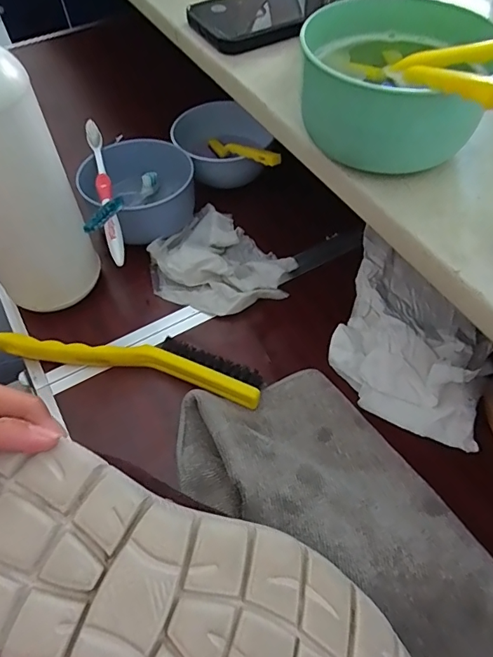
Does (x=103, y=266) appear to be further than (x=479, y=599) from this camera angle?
Yes

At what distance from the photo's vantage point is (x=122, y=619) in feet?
0.647

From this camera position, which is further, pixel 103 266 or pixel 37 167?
pixel 103 266

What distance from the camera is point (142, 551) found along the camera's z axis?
20.8 cm

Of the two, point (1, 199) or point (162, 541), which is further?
point (1, 199)

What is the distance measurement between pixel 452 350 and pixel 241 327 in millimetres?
171

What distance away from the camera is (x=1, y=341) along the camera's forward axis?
1.205 ft

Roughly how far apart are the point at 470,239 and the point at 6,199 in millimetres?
292

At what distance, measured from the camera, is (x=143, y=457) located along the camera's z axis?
13.31 inches

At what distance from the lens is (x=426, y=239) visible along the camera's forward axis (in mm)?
245

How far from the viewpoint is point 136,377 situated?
37.4 cm

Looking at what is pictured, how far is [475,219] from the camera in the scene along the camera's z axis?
251 mm

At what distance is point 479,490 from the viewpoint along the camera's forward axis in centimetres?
33.3

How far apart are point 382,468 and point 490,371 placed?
0.128 meters

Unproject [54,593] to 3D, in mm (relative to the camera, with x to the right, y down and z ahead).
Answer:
(-85, 117, 201)

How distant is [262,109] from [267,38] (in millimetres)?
82

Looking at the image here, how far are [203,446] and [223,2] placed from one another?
0.366 metres

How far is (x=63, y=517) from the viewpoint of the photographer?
213 millimetres

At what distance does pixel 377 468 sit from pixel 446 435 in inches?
2.48

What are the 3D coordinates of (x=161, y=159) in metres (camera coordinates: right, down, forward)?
(-0.090, -0.178, 0.481)

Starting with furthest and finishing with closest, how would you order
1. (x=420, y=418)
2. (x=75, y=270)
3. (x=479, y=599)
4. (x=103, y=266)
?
1. (x=103, y=266)
2. (x=75, y=270)
3. (x=420, y=418)
4. (x=479, y=599)

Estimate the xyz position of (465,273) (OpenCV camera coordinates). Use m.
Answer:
(0.111, -0.028, 0.230)

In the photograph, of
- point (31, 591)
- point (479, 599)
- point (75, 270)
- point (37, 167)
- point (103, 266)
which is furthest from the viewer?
point (103, 266)
